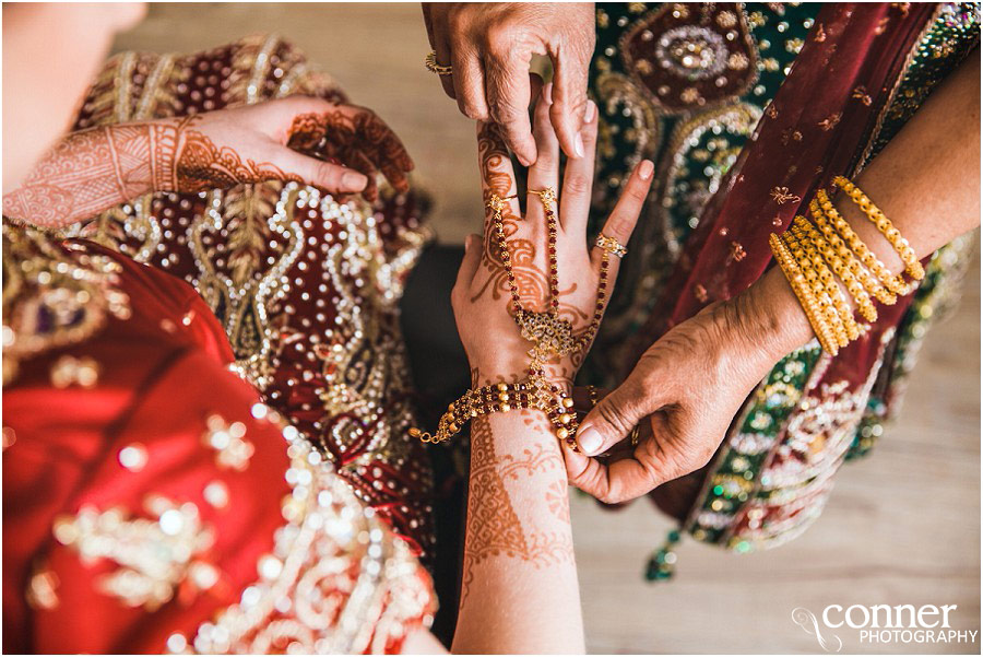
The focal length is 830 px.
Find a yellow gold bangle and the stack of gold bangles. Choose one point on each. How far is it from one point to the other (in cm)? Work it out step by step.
Yellow gold bangle: at (803, 294), depth ≈ 38.2 cm
Stack of gold bangles: at (843, 261), depth ≈ 37.6 cm
Gap in the image plane ≈ 2.2 cm
Depth gap = 38.2 - 37.6 = 0.6 cm
Distance = √(gap in the image plane² + depth gap²) = √(2.2² + 0.6²) = 2.3 cm
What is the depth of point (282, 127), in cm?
48.1
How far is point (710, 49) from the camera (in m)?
0.465
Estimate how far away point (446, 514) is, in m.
0.462
